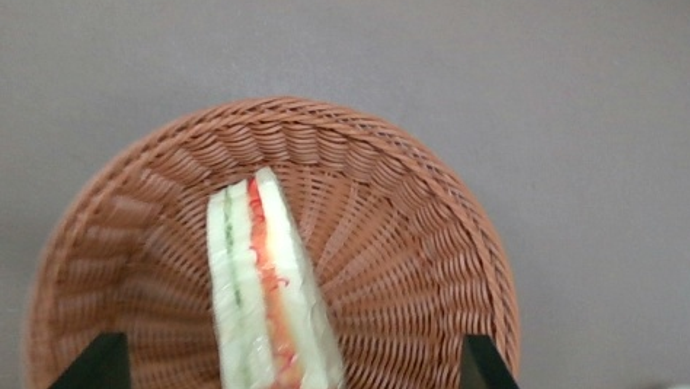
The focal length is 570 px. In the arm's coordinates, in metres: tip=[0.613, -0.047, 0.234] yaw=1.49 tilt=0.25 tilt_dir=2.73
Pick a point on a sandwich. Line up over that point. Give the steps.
Sandwich: pixel (268, 303)
Spot straight below the gripper: (297, 280)
Error right in the picture ≈ -0.014 m
Error up in the picture ≈ -0.011 m
Picture right, in the arm's axes = (cos(yaw), sin(yaw)) = (cos(1.49), sin(1.49)) = (0.081, 0.997)
Picture up, in the arm's axes = (-sin(yaw), cos(yaw)) = (-0.997, 0.081)
Move = error right × picture right + error up × picture up = -0.014 × (0.081, 0.997) + (-0.011) × (-0.997, 0.081) = (0.010, -0.015) m
New position = tip + move = (0.613, -0.047) + (0.010, -0.015) = (0.623, -0.062) m
Distance to move = √(0.010² + (-0.015)²) = 0.018 m
Lined up before moving (within 0.02 m)? 0.018 < 0.02, so yes
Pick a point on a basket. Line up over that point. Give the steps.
Basket: pixel (425, 229)
Spot straight below the gripper: (297, 280)
Error right in the picture ≈ 0.087 m
Error up in the picture ≈ 0.021 m
Picture right, in the arm's axes = (cos(yaw), sin(yaw)) = (cos(1.49), sin(1.49)) = (0.081, 0.997)
Picture up, in the arm's axes = (-sin(yaw), cos(yaw)) = (-0.997, 0.081)
Move = error right × picture right + error up × picture up = 0.087 × (0.081, 0.997) + 0.021 × (-0.997, 0.081) = (-0.014, 0.088) m
New position = tip + move = (0.613, -0.047) + (-0.014, 0.088) = (0.599, 0.041) m
Distance to move = √((-0.014)² + 0.088²) = 0.089 m
Lined up before moving (within 0.02 m)? 0.089 ≥ 0.02, so no
